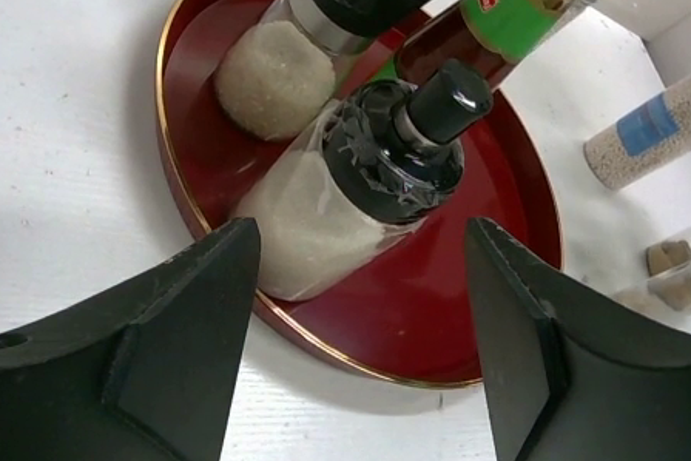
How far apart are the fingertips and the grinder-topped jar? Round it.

approximately 8 cm

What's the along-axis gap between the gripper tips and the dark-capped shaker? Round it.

approximately 14 cm

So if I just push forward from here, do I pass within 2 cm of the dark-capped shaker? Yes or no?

no

